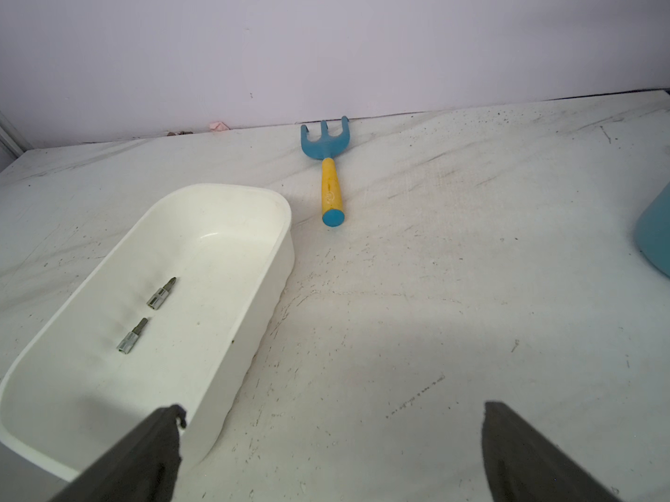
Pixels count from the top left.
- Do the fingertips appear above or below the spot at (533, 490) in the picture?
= above
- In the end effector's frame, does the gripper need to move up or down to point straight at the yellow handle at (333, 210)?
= down
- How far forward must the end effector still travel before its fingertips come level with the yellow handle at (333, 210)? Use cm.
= 26.6
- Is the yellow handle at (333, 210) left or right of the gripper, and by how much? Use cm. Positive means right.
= +0.5
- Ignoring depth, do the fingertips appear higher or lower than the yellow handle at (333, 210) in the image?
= lower
